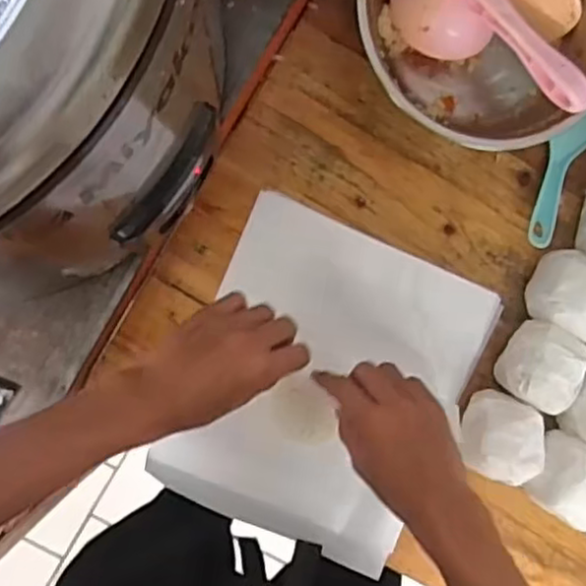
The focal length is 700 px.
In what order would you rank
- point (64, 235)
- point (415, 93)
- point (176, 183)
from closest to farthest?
1. point (176, 183)
2. point (64, 235)
3. point (415, 93)

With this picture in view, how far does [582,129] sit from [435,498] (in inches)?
14.79

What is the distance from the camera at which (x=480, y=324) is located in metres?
0.666

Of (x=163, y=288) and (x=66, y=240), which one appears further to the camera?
(x=163, y=288)

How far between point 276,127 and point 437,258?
0.639ft

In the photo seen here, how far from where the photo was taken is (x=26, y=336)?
59.8 centimetres

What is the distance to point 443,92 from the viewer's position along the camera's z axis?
0.658 metres

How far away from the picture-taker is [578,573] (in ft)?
2.192

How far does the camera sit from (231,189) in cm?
65.4

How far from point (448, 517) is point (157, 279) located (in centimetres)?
33.4

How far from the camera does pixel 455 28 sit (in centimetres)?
61.1

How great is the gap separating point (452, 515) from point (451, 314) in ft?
0.731

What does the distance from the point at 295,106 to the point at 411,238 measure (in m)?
0.163

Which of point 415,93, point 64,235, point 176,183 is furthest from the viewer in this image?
point 415,93

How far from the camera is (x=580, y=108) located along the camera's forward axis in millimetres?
589

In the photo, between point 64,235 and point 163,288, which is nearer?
point 64,235

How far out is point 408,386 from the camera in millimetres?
558

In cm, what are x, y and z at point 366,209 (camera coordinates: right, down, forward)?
(7.0, -7.9, 66.2)

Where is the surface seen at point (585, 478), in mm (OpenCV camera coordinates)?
(265, 168, 617)

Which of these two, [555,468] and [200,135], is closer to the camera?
[200,135]

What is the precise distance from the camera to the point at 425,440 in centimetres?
51.8

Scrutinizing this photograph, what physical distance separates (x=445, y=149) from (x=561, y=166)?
0.362 ft

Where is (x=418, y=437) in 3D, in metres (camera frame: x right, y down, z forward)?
(0.094, 0.109, 0.519)
